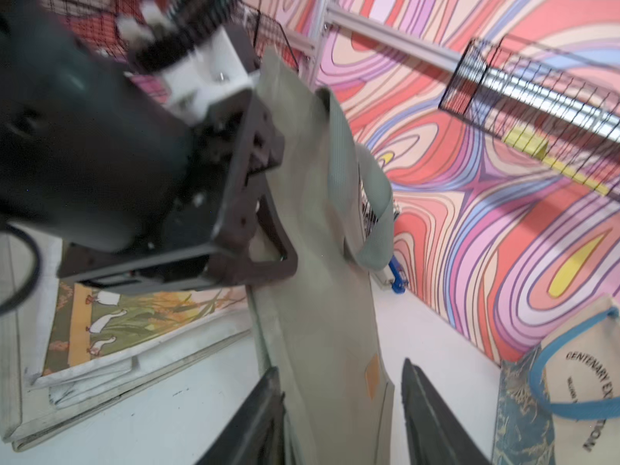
Question: Report the bag at x=605, y=398's offset above or below the gripper's aim line in the tool frame. Answer in a sentence.
Answer: Offset is 22.4 cm down.

Question: From the fingertips, how far forward (along the gripper axis) is the bag at x=605, y=398? Tell me briefly.
Answer: 14.1 cm.

Question: In this picture, the bag at x=605, y=398 is left of the gripper or right? Answer in a sentence.
Answer: It's right for the bag at x=605, y=398.

